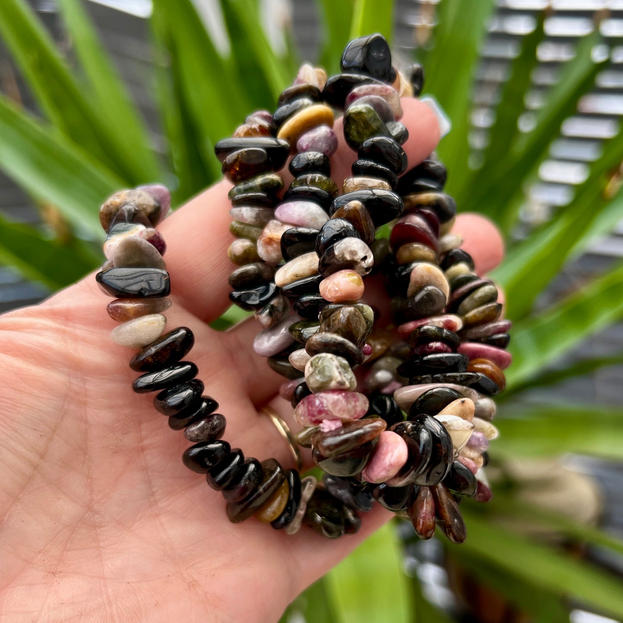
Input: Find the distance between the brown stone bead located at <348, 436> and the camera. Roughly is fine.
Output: The depth is 14cm.
